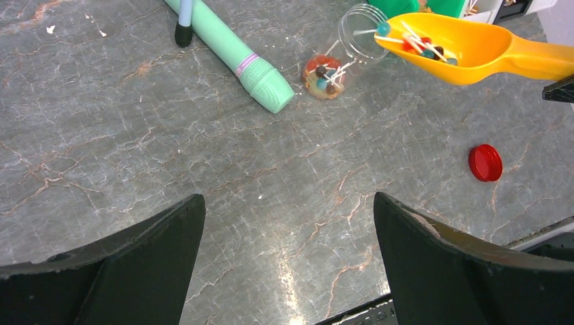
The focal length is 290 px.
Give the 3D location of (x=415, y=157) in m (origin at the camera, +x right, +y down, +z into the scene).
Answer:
(0.190, -0.009, 0.448)

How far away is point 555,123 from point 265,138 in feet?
2.05

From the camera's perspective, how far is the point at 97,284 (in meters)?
0.07

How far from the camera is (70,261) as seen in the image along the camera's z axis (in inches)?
2.72

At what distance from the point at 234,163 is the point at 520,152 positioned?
0.53 meters

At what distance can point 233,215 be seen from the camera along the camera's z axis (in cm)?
33.6

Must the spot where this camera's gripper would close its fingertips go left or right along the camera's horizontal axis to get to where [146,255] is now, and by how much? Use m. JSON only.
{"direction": "left", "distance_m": 0.042}

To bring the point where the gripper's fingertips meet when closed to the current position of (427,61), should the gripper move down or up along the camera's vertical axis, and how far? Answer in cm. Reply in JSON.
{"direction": "up", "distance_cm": 11.4}

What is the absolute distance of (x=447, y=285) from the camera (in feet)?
0.26

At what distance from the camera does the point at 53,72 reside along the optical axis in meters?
0.30

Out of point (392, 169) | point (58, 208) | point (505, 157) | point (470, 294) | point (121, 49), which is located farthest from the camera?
point (505, 157)

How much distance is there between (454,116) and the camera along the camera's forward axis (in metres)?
0.50

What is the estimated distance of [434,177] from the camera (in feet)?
1.49

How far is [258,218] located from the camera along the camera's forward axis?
1.133 feet

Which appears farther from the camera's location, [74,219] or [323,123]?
[323,123]

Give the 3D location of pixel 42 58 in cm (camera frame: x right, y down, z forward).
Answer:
(-25.9, -10.9, 30.1)

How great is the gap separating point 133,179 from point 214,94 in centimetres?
13.5

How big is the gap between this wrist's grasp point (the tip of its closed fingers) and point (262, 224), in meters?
0.21

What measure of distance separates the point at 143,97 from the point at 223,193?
14.1 centimetres

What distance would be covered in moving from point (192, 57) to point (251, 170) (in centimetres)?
15.6

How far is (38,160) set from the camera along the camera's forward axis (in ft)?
0.93

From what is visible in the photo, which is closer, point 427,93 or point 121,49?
point 121,49

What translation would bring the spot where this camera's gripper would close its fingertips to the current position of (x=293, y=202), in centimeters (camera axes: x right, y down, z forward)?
(0.4, 3.0, 21.5)

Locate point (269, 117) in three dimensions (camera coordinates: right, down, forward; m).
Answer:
(-0.029, -0.059, 0.376)

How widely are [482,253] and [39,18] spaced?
1.412 ft

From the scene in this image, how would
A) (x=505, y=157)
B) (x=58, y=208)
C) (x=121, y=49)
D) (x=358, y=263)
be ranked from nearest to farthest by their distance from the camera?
1. (x=58, y=208)
2. (x=121, y=49)
3. (x=358, y=263)
4. (x=505, y=157)

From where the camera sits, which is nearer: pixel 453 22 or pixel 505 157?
pixel 453 22
